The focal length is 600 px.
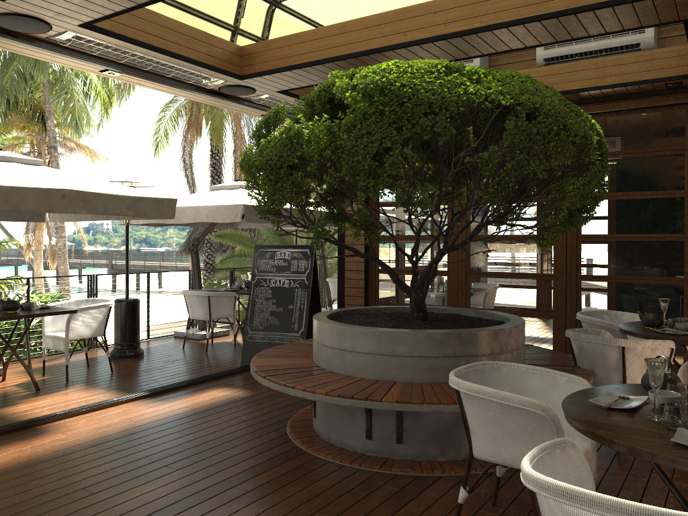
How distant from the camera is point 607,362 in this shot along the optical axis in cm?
409

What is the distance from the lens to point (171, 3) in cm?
504

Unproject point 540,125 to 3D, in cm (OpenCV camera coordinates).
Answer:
(110, -68, 333)

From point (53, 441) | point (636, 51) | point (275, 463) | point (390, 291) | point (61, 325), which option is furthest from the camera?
point (390, 291)

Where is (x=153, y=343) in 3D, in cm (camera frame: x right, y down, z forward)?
(-267, 136, 834)

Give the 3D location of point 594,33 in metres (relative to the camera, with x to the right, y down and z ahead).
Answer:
(1.86, -1.58, 4.42)

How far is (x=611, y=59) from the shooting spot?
19.4 feet

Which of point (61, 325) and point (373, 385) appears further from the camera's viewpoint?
point (61, 325)

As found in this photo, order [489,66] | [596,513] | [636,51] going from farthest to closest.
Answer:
[489,66] → [636,51] → [596,513]

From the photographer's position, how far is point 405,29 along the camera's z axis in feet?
15.4

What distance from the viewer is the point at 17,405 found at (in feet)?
16.9

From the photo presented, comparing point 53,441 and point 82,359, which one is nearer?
point 53,441

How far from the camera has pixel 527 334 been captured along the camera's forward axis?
22.9ft

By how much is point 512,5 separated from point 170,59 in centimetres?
281

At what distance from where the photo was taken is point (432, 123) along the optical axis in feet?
10.6

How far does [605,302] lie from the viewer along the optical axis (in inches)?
257

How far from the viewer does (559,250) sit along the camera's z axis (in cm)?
677

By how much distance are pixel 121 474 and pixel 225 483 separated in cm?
67

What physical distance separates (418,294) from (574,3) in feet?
7.34

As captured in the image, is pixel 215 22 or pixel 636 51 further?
pixel 636 51

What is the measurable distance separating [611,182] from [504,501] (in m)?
4.34

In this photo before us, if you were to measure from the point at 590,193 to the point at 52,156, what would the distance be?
2466cm

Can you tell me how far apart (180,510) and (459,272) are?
4977 mm
